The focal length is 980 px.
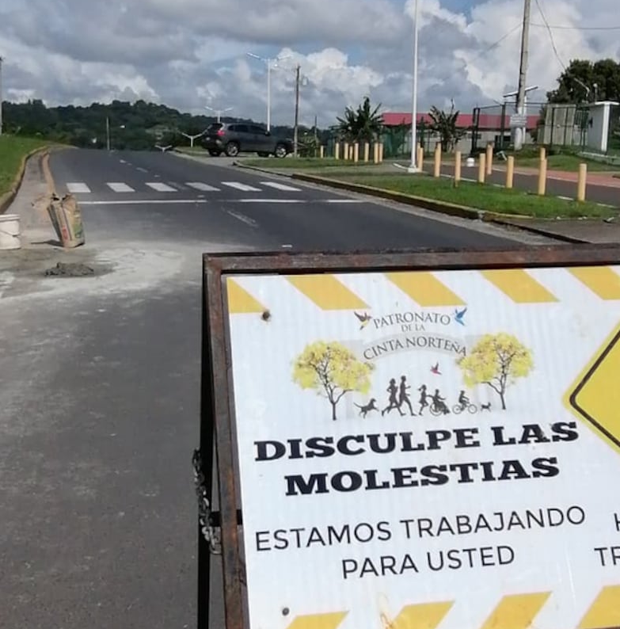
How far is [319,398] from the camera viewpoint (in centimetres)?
256

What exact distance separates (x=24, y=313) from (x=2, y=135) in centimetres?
6286

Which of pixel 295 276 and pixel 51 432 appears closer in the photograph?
pixel 295 276

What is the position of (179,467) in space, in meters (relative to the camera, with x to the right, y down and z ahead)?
(-0.68, 0.80, 5.12)

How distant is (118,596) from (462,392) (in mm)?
1805

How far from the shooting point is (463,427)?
104 inches

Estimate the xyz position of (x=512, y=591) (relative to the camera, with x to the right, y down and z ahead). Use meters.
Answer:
(0.52, 0.71, 2.54)

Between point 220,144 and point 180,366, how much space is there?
4695cm

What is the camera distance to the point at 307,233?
50.0 feet

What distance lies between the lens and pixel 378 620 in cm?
244

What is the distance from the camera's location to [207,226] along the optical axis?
16184 mm

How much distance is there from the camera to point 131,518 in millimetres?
4464

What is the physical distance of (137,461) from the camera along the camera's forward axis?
17.1 ft

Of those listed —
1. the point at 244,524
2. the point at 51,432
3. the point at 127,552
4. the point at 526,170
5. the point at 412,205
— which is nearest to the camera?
the point at 244,524

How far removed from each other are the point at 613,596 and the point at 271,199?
20.0 metres

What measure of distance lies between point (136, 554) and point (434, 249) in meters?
2.09

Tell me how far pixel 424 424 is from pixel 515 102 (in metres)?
40.7

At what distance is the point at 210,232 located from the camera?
1535 centimetres

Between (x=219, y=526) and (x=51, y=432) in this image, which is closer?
(x=219, y=526)

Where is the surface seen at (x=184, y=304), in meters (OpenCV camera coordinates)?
(-1.23, -0.10, 9.53)

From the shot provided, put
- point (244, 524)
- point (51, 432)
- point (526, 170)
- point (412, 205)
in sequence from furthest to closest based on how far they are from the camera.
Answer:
point (526, 170) > point (412, 205) > point (51, 432) > point (244, 524)

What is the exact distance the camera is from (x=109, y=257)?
12.5 m

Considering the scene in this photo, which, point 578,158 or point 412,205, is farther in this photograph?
point 578,158
